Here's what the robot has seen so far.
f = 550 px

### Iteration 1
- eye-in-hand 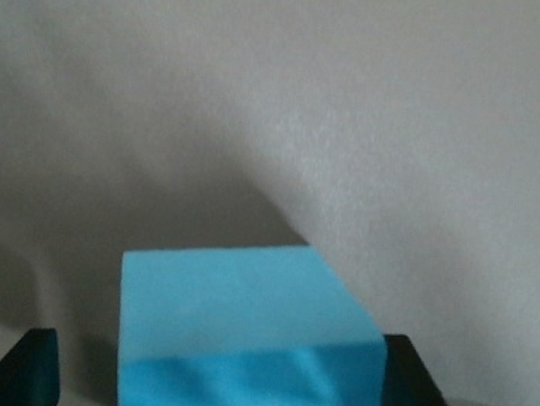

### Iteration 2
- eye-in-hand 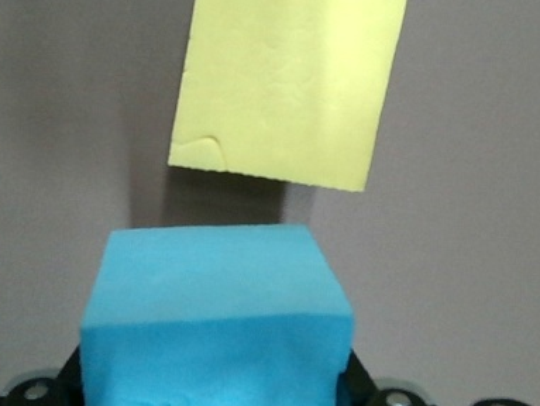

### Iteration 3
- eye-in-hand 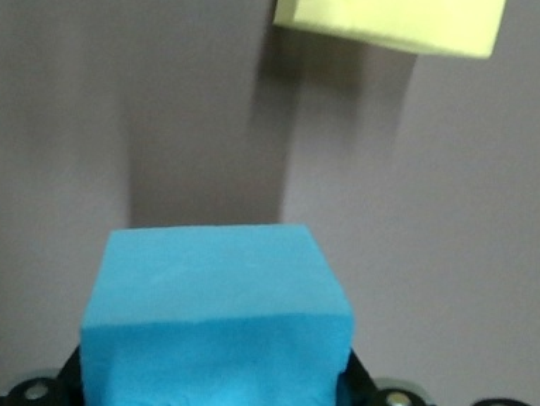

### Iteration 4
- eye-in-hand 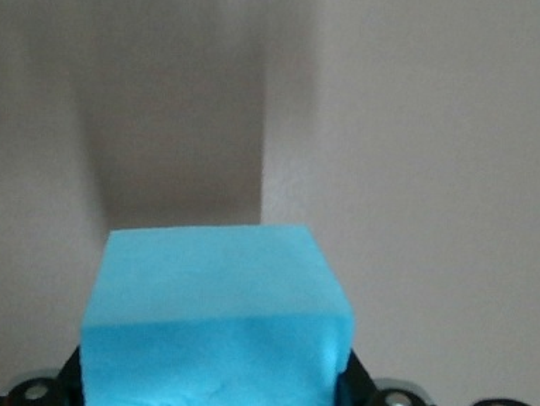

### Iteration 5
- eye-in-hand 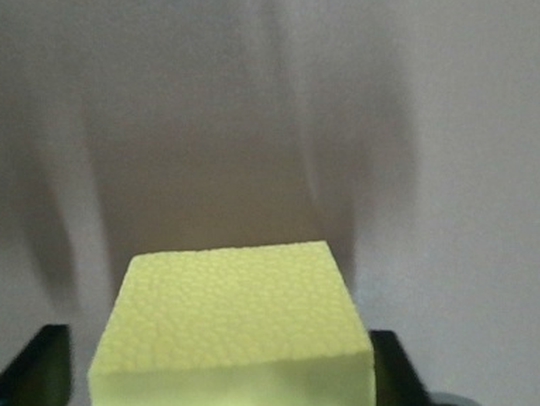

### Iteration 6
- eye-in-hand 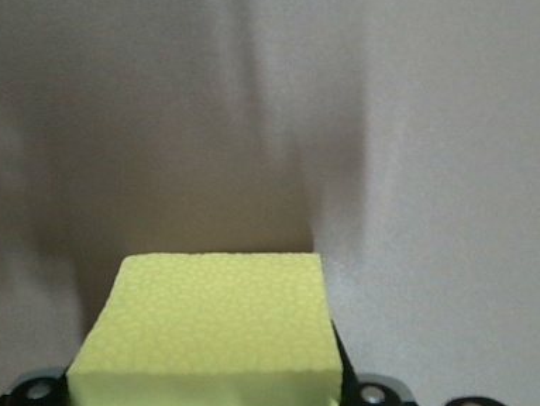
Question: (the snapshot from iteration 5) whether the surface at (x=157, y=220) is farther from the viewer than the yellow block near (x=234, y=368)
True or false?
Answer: true

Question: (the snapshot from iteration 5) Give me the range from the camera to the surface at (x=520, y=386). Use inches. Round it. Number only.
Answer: 8

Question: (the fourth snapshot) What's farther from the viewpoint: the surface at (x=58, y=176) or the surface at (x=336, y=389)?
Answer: surface at (x=58, y=176)

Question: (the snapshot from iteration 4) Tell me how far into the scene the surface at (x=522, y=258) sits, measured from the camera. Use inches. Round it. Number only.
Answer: 10

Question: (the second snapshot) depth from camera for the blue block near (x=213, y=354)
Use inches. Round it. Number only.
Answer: 5

